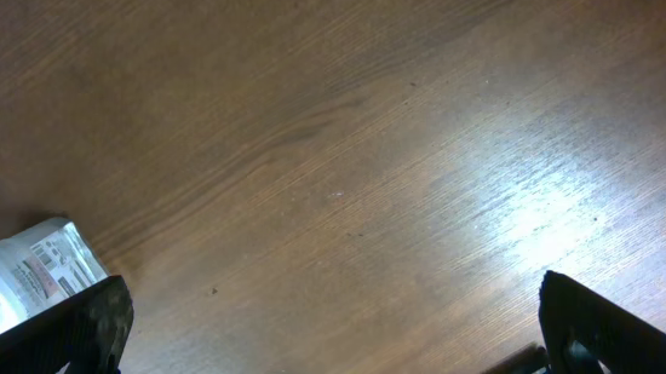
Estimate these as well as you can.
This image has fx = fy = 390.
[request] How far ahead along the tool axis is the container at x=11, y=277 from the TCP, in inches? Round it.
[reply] 5 inches forward.
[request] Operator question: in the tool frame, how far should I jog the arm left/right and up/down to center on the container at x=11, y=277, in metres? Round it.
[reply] You'd move 0.22 metres left and 0.12 metres down.
